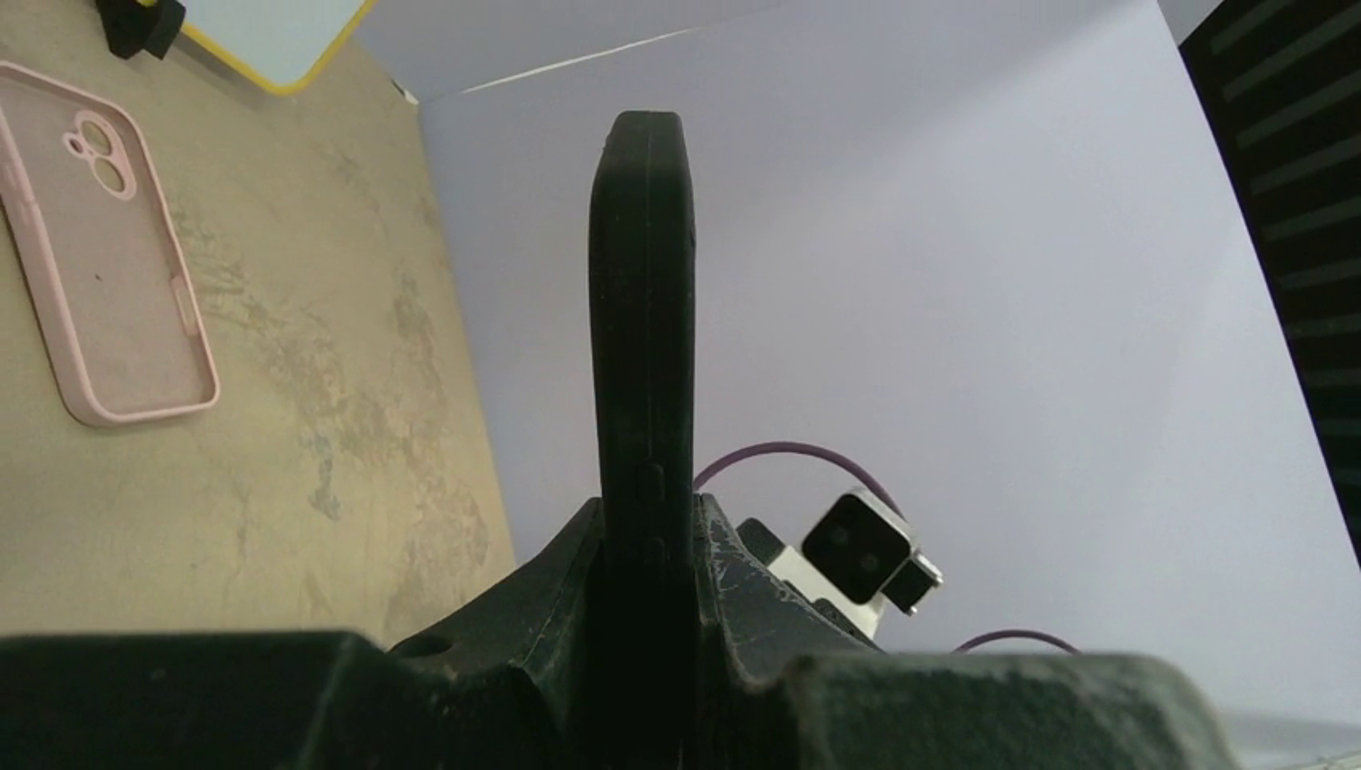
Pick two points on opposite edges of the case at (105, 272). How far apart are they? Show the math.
True size ≈ 15.5 cm
Edge pixels: (45, 78), (151, 419)
Size in the image = √((151 − 45)² + (419 − 78)²) = 357 px
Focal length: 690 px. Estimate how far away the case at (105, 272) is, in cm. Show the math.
Distance from the camera = focal length × true size ÷ size in the image = 690 × 15.5 ÷ 357 = 30.0 cm
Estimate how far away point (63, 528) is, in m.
0.259
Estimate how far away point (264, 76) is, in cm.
43.1
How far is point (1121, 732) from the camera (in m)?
0.032
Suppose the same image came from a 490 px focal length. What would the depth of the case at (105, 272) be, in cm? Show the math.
Distance from the camera = focal length × true size ÷ size in the image = 490 × 15.5 ÷ 357 = 21.3 cm
